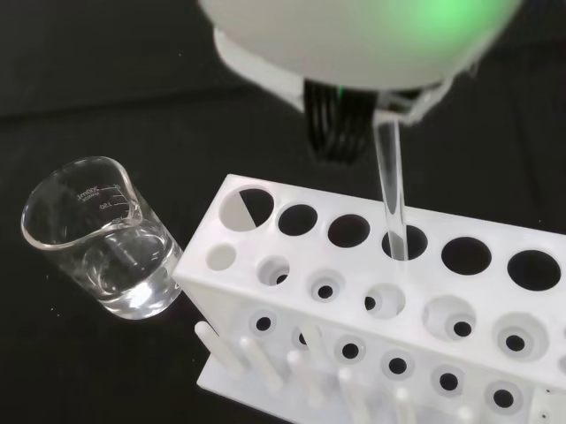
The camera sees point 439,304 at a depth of 25 centimetres.
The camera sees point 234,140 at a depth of 46 centimetres.
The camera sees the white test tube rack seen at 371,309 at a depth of 26 centimetres.
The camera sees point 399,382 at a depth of 31 centimetres.
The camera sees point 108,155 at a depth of 49 centimetres.
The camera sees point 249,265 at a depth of 27 centimetres.
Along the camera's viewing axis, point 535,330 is 24 centimetres out.
